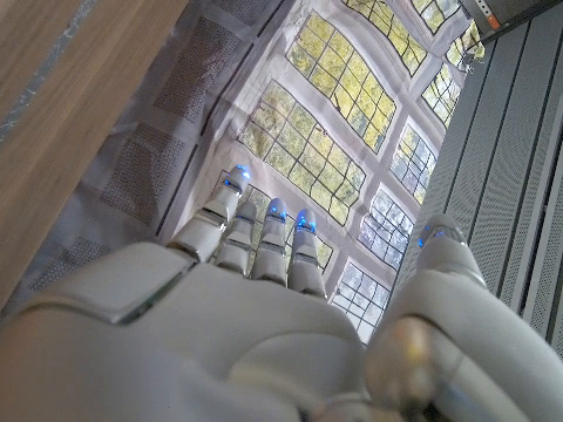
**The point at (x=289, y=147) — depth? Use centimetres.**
Approximately 60.3cm

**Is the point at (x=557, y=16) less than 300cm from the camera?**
Yep

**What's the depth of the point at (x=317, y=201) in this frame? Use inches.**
Approximately 25.5in

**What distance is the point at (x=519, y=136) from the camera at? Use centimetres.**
Approximately 136.6cm

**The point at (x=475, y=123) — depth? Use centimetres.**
Approximately 164.0cm

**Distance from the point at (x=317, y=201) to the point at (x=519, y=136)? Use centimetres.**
Approximately 144.8cm

